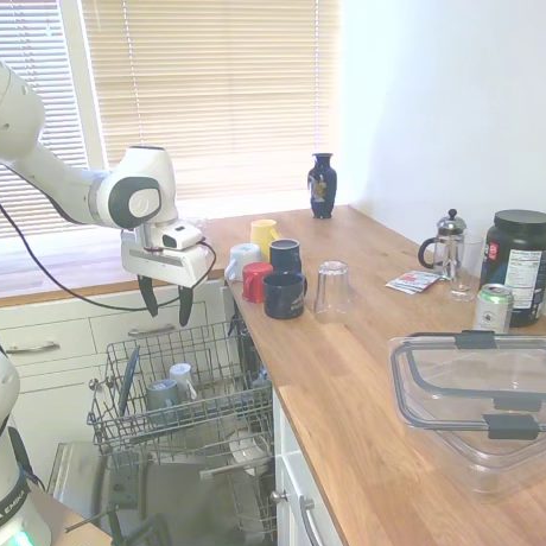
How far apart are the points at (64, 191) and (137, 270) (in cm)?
22.0
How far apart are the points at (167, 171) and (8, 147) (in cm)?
29.4
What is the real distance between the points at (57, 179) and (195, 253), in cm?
26.3
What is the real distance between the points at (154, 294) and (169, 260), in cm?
12.8
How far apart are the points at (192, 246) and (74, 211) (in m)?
0.213
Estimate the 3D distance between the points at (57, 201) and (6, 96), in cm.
25.5
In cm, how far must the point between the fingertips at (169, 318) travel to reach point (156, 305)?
4.5
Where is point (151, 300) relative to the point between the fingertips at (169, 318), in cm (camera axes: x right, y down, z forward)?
-3.8, -3.7, 0.3
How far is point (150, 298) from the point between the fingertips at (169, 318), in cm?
5.8
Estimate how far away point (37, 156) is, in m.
0.728
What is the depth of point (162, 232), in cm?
84.9
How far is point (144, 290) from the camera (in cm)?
97.0
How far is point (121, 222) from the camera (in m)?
0.765
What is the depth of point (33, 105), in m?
0.588
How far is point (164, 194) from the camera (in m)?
0.837
